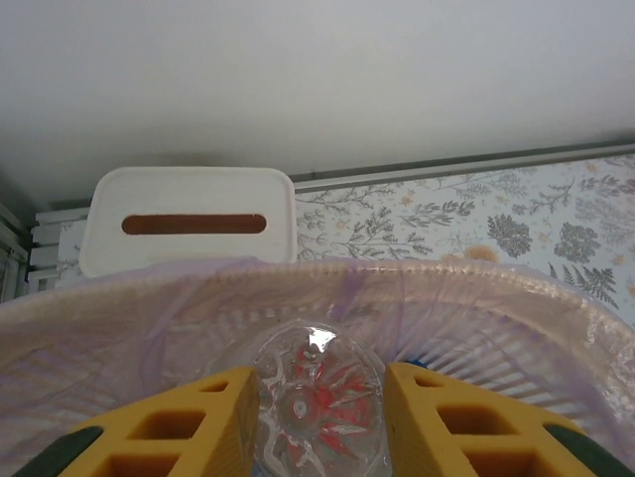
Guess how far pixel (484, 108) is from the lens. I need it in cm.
50.9 cm
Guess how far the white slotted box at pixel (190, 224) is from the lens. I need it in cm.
36.6 cm
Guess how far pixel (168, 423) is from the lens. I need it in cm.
7.2 cm
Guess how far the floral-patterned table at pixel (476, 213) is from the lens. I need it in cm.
51.0 cm
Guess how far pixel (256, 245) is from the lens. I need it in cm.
36.0 cm
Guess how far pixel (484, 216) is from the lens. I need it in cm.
50.8 cm
